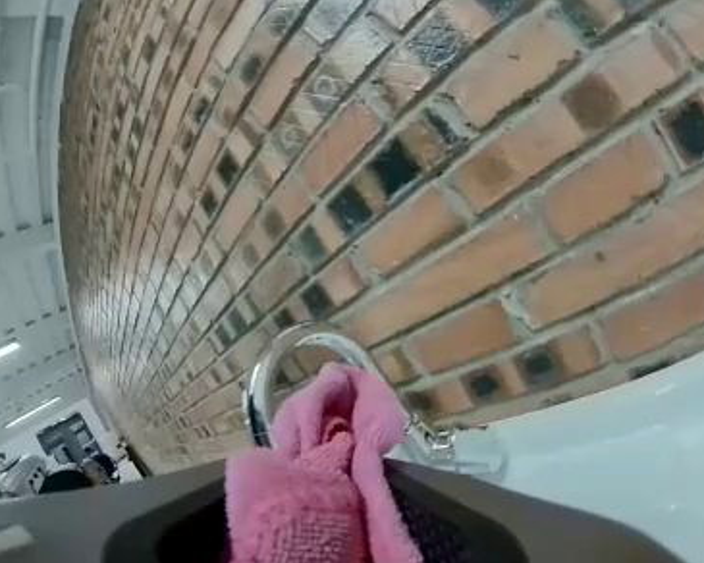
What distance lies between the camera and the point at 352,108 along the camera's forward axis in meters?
0.286

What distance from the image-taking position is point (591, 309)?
22.6cm

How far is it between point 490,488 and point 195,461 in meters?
1.437

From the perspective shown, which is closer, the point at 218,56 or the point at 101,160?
the point at 218,56

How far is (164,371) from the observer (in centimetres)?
83.9

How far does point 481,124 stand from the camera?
0.234m

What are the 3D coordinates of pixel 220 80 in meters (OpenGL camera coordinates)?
(-0.184, 0.303, -0.364)

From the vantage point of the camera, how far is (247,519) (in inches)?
2.38

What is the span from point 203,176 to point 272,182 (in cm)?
16.5

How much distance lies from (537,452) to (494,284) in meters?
0.181

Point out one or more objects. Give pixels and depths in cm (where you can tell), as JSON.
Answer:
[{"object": "faucet", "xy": [263, 382], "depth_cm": 19.8}, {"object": "bunched cloth", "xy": [321, 500]}]

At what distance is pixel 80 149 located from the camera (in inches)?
30.63

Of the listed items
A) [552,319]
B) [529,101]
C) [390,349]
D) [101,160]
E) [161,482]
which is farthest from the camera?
[101,160]

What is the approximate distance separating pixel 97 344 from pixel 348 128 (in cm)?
231.2

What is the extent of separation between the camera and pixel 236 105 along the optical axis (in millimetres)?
363

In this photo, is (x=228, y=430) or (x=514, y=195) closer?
(x=514, y=195)

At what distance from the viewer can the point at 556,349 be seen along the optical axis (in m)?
0.251

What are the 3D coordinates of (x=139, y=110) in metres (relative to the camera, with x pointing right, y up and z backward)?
(-0.443, 0.386, -0.494)
